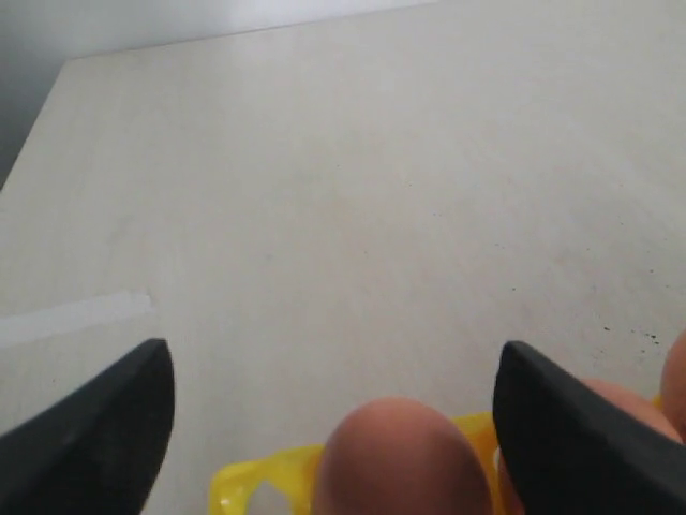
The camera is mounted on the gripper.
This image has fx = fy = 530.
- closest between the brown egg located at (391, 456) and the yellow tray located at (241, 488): the brown egg
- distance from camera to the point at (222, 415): 8.2 inches
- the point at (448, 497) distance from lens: 4.1 inches
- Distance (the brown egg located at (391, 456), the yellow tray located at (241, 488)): 2.5 inches
